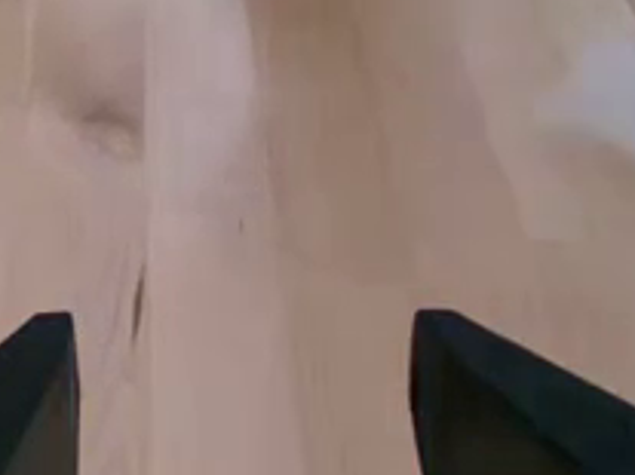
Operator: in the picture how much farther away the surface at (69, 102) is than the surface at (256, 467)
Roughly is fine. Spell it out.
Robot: eight centimetres
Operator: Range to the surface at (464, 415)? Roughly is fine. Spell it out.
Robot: nine centimetres
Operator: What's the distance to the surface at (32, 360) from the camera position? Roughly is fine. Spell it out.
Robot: nine centimetres
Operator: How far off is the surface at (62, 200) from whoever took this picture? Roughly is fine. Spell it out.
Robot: thirty-five centimetres
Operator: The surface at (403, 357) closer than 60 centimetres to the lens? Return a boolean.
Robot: true
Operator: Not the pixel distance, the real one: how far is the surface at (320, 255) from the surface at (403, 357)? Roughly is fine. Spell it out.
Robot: five centimetres
